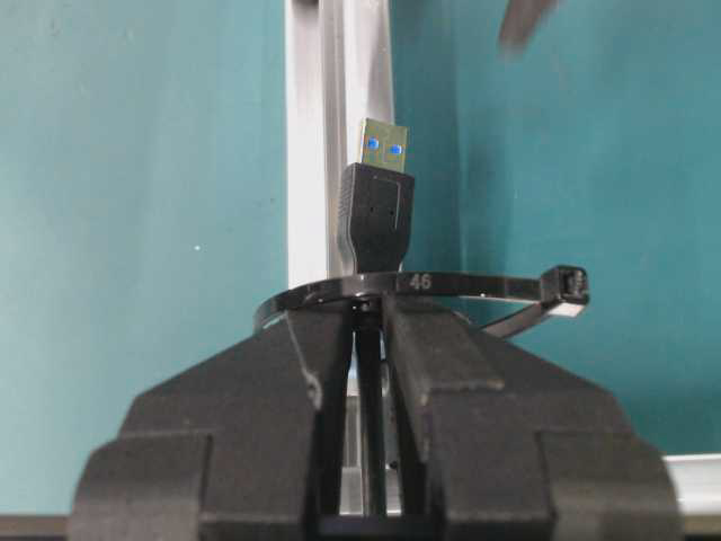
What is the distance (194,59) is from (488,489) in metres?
0.199

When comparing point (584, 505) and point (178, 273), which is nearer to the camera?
point (584, 505)

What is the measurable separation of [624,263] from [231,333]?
116mm

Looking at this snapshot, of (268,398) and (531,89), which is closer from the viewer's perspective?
(268,398)

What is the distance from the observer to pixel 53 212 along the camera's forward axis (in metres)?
0.218

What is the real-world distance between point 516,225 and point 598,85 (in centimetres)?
5.6

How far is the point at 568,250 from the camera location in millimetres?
215

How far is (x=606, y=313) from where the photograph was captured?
210 millimetres

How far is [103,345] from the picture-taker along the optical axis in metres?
0.207

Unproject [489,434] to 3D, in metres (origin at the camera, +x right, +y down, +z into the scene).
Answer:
(0.014, 0.016, 0.075)

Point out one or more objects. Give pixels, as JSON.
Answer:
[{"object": "wire", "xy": [375, 214]}]

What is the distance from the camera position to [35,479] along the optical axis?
19.6 centimetres

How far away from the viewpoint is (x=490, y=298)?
139mm

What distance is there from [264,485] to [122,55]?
7.90 inches

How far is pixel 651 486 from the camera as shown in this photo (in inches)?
2.68

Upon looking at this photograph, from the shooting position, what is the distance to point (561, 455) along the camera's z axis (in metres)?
0.072

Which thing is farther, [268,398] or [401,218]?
[401,218]

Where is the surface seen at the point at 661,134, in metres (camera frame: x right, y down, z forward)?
(0.095, -0.045, 0.227)
